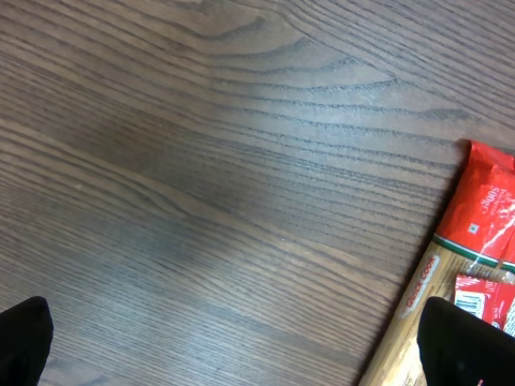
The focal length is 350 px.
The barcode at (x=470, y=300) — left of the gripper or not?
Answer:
no
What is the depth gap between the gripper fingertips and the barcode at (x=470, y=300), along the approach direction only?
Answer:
about 92 mm
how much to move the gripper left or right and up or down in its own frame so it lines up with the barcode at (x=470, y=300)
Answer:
right: 149 mm; down: 81 mm
